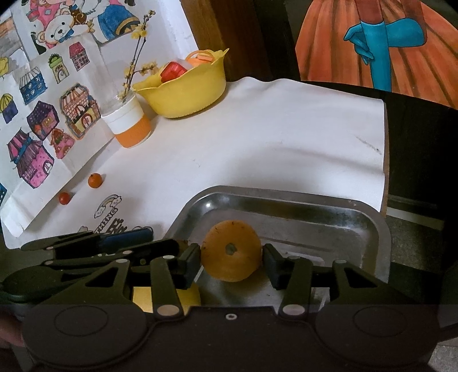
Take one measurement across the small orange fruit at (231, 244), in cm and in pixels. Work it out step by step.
Real span: about 4.0 cm
Edges: (231, 220), (231, 281)
Span in pixels = 281 - 220 = 61 px
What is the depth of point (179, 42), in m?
0.45
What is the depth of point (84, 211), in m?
0.31
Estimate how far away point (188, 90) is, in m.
0.35
